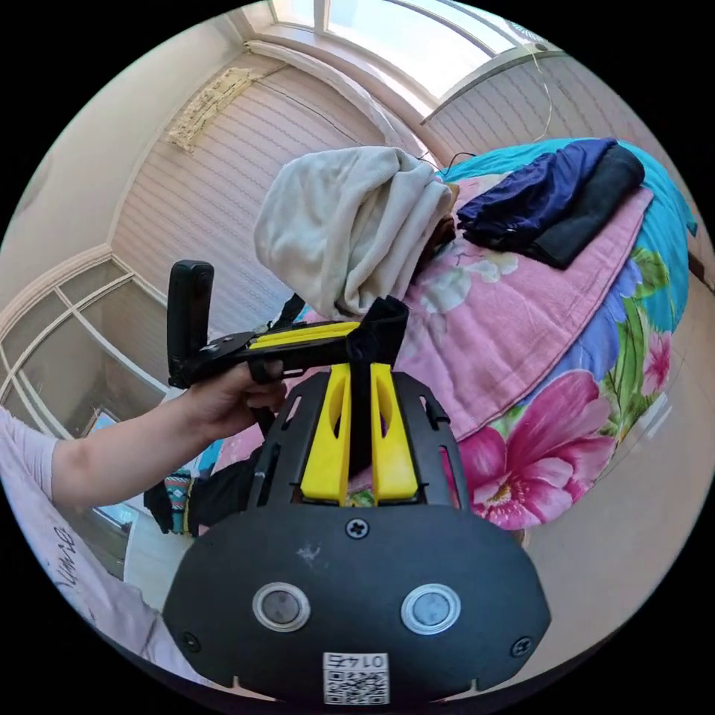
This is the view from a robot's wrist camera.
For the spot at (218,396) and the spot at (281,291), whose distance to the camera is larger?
the spot at (281,291)
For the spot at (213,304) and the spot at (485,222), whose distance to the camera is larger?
the spot at (213,304)
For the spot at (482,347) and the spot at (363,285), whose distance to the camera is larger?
the spot at (363,285)
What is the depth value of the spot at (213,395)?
approximately 14.6 cm
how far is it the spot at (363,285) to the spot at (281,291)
approximately 160.8 cm
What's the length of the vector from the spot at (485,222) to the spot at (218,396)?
approximately 34.0 cm
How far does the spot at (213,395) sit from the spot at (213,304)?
approximately 192.0 cm
